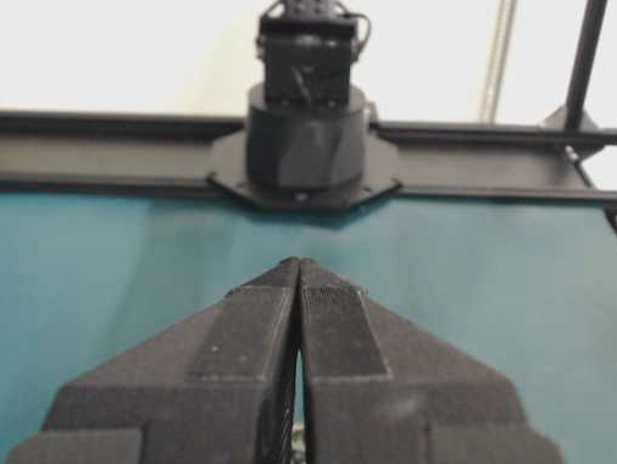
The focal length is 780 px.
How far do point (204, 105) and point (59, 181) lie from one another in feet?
1.972

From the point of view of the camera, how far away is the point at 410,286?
0.618 meters

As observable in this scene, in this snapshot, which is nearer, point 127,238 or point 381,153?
point 127,238

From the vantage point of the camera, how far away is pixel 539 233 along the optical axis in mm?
692

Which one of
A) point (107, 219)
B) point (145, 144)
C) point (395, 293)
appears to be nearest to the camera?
point (395, 293)

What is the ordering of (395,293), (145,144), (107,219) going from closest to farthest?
(395,293), (107,219), (145,144)

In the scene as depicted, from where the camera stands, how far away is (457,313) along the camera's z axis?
0.585m

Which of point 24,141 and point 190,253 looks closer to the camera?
point 190,253

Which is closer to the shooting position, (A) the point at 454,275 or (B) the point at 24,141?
(A) the point at 454,275

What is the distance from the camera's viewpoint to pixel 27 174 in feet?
2.547

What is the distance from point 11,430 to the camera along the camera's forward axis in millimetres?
476

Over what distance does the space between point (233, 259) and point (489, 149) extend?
356mm

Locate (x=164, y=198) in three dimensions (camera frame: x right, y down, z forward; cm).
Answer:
(-13.9, -3.2, 75.1)

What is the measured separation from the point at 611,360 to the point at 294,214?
1.013 feet

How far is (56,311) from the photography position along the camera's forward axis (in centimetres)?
58.5

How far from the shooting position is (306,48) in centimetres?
64.9

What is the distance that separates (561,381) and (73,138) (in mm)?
609

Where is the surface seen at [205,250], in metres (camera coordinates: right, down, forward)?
(-0.088, 0.016, 0.664)

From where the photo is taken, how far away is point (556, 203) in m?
0.742

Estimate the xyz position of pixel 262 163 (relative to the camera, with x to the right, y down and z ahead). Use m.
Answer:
(-0.042, -0.064, 0.724)

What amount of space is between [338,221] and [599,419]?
302 mm

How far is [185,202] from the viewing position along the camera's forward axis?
29.36 inches

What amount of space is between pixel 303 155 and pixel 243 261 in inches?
4.71
